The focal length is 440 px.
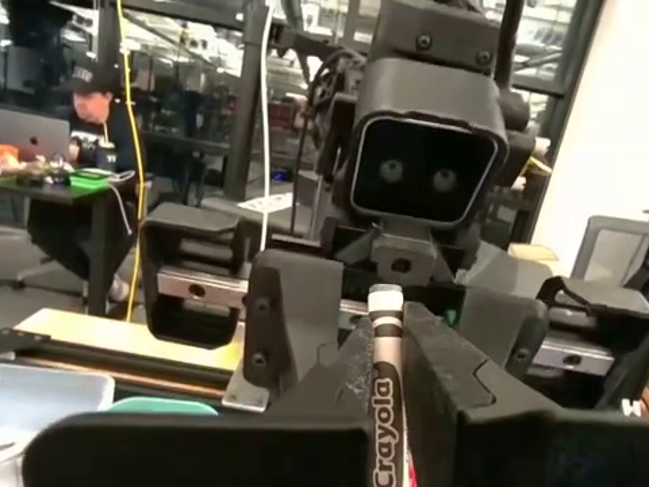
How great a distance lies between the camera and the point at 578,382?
17.1 cm

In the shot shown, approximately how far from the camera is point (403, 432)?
8.5cm

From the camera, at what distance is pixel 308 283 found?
13.9 cm

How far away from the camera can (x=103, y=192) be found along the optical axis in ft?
5.823

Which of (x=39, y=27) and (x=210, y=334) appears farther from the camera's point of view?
(x=39, y=27)

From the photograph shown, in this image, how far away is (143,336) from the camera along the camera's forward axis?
61.7 centimetres

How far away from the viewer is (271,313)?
0.476 feet

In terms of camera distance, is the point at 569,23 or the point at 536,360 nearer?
the point at 536,360

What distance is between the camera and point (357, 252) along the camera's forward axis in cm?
16.4

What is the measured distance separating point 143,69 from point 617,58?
11.208ft

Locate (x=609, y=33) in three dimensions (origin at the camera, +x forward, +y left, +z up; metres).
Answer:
(3.125, -2.058, 1.521)

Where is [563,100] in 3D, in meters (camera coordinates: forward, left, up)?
(3.302, -1.818, 1.087)

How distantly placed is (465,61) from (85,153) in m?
2.122

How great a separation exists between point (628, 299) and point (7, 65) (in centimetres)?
393.8

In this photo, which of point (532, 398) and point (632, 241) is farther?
point (632, 241)

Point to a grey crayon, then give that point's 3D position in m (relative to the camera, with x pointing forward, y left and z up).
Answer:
(386, 386), at (0.090, -0.013, -0.029)

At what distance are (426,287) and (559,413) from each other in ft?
0.414

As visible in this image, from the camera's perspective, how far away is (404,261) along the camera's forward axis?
0.163 m
